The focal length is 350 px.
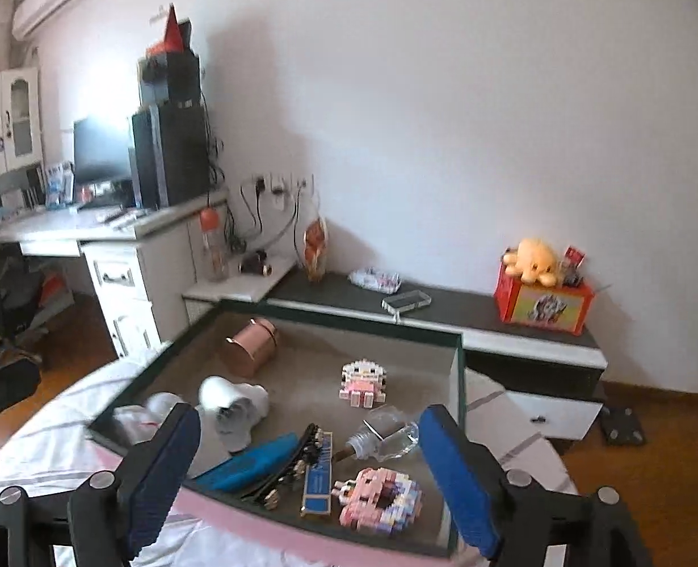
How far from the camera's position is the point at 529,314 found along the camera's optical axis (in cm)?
104.1

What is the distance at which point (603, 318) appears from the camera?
3.833ft

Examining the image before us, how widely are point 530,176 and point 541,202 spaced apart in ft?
0.328

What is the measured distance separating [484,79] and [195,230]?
1.131 meters

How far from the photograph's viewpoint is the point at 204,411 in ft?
0.788

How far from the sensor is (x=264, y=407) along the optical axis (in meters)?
0.280

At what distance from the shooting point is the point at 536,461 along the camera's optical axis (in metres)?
0.251

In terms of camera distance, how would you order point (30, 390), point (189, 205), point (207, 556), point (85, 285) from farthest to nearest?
point (85, 285) → point (189, 205) → point (207, 556) → point (30, 390)

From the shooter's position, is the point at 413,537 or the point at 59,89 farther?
the point at 59,89

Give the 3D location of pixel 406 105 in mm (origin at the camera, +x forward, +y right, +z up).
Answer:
(1074, 206, 606)

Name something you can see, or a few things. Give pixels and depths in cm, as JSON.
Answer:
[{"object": "black hair clip", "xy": [295, 466], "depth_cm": 22.8}]

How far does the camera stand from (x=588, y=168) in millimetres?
991

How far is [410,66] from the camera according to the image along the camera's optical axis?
1.015m

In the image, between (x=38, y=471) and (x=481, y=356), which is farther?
(x=481, y=356)

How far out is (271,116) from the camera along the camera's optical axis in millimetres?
1178

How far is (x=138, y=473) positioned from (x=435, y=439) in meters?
0.084

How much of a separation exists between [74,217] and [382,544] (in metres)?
1.630

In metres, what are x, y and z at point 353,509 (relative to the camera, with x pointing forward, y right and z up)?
(0.197, 0.007, -0.148)
